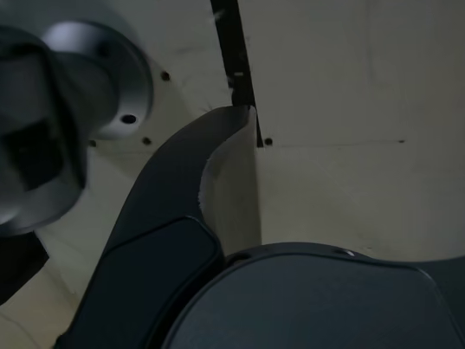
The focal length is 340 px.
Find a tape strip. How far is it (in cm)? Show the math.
Pixel: (231, 29)
Edges: (219, 38), (243, 33)
Size in the image = √((243 - 219)² + (38 - 33)²) = 25 px
Actual size ≈ 1.9 cm
Depth = focal length · actual size / size in the image = 340 · 1.9 / 25 = 25.8 cm
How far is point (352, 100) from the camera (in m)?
0.268
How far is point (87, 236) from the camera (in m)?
0.405
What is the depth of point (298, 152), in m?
0.300
